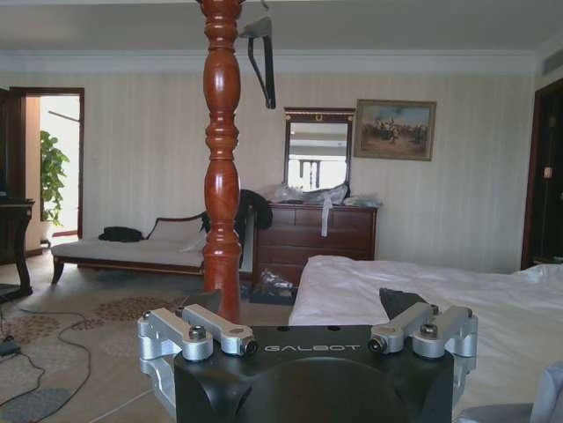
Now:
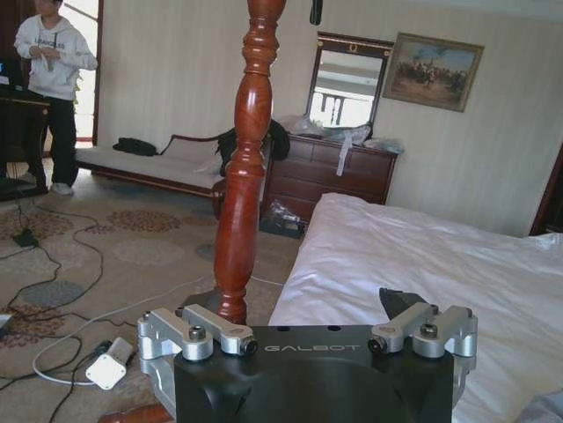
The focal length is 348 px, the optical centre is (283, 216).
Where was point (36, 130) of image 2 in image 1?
[20, 232]
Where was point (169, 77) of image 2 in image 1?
[150, 165]
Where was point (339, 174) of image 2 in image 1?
[324, 235]
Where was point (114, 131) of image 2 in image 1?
[99, 222]
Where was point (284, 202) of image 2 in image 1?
[274, 270]
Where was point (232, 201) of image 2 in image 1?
[212, 281]
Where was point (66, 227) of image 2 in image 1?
[51, 327]
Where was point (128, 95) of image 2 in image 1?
[111, 186]
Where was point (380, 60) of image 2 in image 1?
[345, 125]
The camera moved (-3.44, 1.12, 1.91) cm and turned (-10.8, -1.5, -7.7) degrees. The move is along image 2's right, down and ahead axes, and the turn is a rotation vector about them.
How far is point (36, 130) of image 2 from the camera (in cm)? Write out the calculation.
Same point in image 1: (20, 232)
Lens distortion: small
Without the rotation = (20, 232) rotated by (10.8, 1.5, 7.7) degrees = (34, 132)
Shift in x = 34 − 36 = -2 px, too small to triangulate
Estimated depth ≈ 293.7 cm
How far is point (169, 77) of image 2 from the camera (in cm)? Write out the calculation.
Same point in image 1: (150, 165)
Lens distortion: small
Without the rotation = (150, 165) rotated by (10.8, 1.5, 7.7) degrees = (167, 78)
Shift in x = 167 − 169 = -2 px, too small to triangulate
Estimated depth ≈ 381.2 cm
